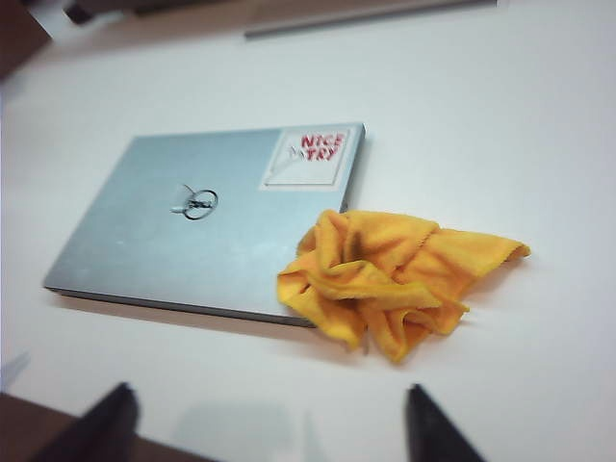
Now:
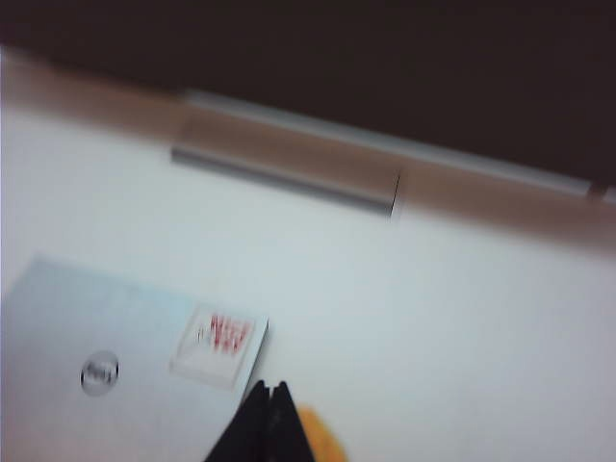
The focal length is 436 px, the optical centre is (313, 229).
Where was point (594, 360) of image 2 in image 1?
out of view
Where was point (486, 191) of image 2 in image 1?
out of view
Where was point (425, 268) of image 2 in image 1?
[552, 34]
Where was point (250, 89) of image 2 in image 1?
out of view
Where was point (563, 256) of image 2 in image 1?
out of view
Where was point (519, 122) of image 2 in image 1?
out of view
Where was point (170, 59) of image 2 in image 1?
out of view
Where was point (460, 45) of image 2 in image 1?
out of view
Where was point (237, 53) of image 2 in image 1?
out of view
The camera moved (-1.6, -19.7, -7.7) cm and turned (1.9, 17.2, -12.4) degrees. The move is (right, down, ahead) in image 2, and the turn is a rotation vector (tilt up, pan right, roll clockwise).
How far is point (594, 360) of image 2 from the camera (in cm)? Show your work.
In image 1: out of view, so can't triangulate
Estimated depth ≈ 53.4 cm
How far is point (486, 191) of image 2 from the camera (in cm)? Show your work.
In image 1: out of view, so can't triangulate
Estimated depth ≈ 68.2 cm
